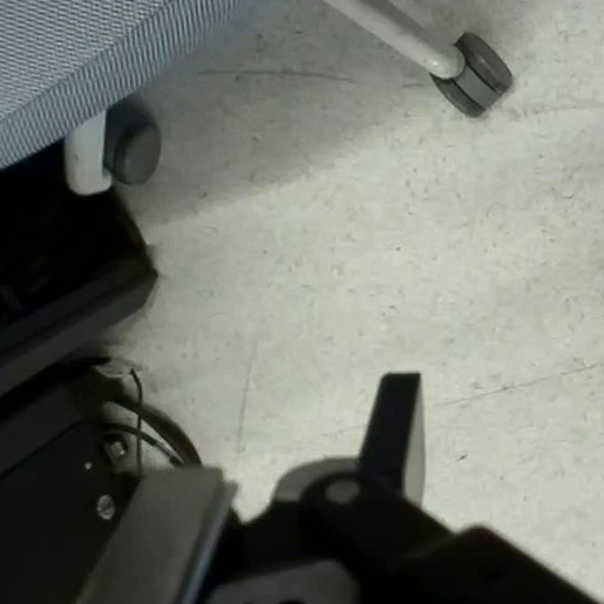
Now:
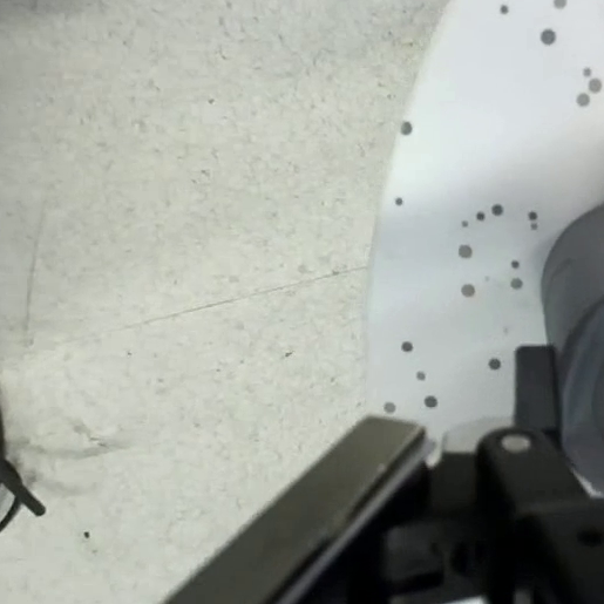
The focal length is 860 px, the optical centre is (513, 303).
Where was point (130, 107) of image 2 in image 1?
[330, 255]
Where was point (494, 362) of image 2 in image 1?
out of view
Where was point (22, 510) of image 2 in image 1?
hidden
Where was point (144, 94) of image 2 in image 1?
[342, 245]
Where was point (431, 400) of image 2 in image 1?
out of view
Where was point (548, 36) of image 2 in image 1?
out of view
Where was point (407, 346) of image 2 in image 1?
out of view
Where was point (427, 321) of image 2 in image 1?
out of view
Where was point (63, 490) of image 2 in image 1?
hidden
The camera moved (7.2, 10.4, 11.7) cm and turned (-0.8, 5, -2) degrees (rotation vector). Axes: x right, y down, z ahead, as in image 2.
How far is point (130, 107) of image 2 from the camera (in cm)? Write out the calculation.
Match in image 1: (330, 255)
Lens distortion: small
Corrected for the turn = (330, 255) rotated by (0.8, -5, 2) degrees = (252, 234)
Parallax in y = 234 - 107 = 127 px
Pixels from centre = 234 - 303 = -69 px
Depth = (focal length * move down - pixels from centre * move ahead) / parallax = (860 * 10.4 - (-69) * 11.7) / 127 = (8944 - (-807.3)) / 127 = 9751.3 / 127 = 76.8 cm
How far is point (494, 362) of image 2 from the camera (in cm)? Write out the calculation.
Match in image 1: out of view, so can't triangulate
Depth by eye ~ 21.0 cm
